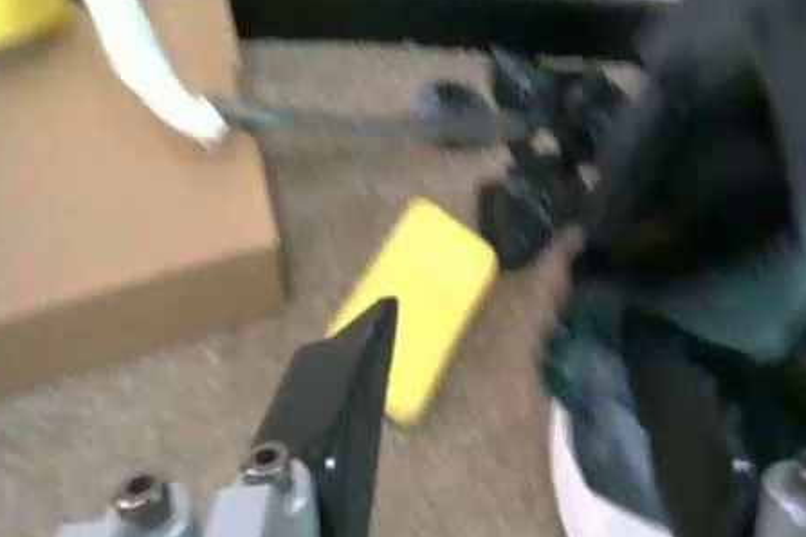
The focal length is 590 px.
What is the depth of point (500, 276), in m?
0.42
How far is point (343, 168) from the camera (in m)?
0.43
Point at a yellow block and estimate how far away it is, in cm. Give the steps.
Pixel: (419, 305)
Endpoints: (360, 277), (458, 341)
Span in pixels = sqrt((458 - 360)^2 + (341 - 277)^2) = 117 px
True span: about 7.0 cm
Depth = focal length * true span / span in pixels = 590 * 7.0 / 117 = 35.3 cm
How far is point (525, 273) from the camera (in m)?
0.43
